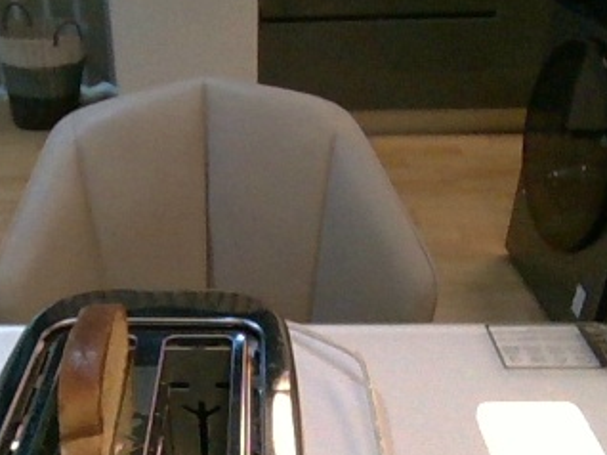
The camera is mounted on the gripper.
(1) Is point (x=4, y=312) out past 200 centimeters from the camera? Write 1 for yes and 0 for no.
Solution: 0
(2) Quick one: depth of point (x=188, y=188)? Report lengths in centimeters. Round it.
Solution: 93 centimeters.
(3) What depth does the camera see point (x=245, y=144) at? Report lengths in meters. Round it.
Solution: 0.93 meters.
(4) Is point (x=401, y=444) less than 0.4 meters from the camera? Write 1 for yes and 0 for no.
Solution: 0
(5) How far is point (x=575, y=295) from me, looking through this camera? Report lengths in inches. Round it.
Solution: 78 inches.
